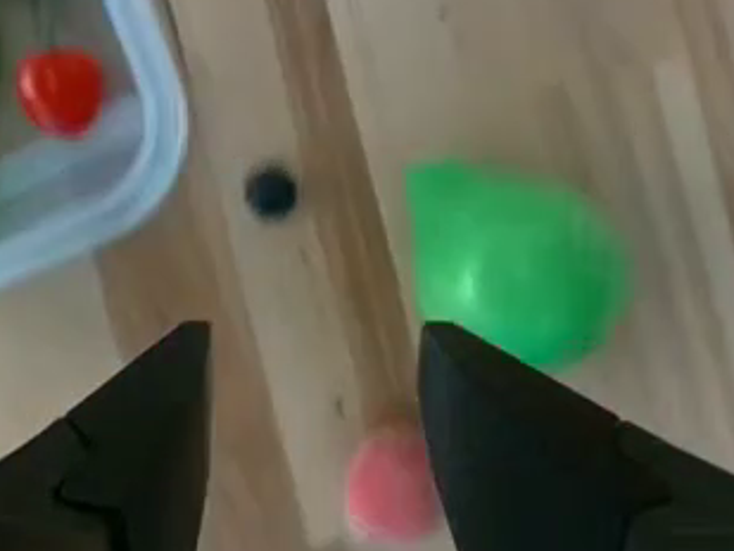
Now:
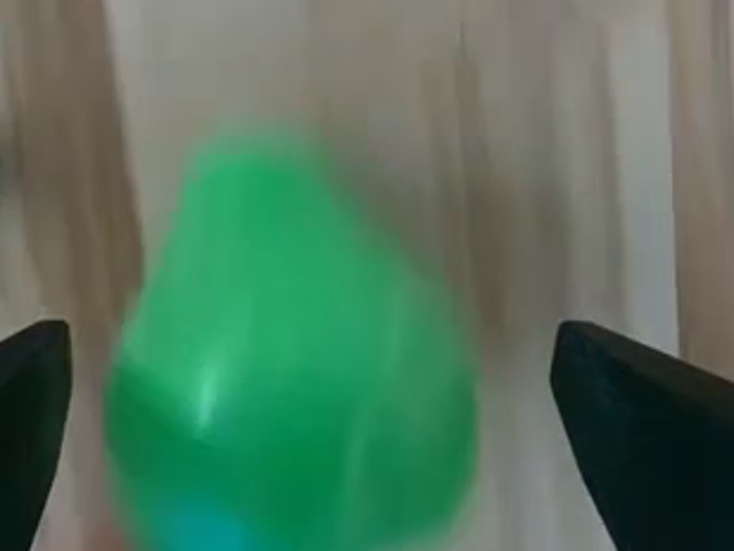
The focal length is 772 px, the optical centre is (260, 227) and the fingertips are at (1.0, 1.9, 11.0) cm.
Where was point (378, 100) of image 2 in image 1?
[511, 126]
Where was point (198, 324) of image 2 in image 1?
[451, 249]
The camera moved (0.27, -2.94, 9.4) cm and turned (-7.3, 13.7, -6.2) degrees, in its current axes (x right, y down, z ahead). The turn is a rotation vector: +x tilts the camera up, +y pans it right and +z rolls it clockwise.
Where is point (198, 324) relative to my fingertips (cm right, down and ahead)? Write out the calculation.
In image 1: (451, 249)
Lens distortion: small
Corrected for the turn = (451, 249) rotated by (7.3, -13.7, 6.2) degrees = (265, 161)
Parallax in y = 161 - 324 = -163 px
Pixels from centre = 161 - 227 = -66 px
Depth = (focal length * move down - pixels from centre * move ahead) / parallax = (772 * (-2.94) - (-66) * 9.4) / (-163) = (-2269.68 - (-620.4)) / (-163) = -1649.28 / (-163) = 10.1 cm
Right of the camera = (x - centre x) * depth / focal length = (198 - 260) * 10.1 / 772 = -0.8 cm
Down from the camera = (y - centre y) * depth / focal length = (324 - 227) * 10.1 / 772 = 1.3 cm
Offset = (right, down, depth) - fingertips = (-0.8, 1.3, 10.1) - (1.0, 1.9, 11.0) = (-1.8, -0.6, -0.9) cm
If I closed now, would that point be between the fingertips? yes
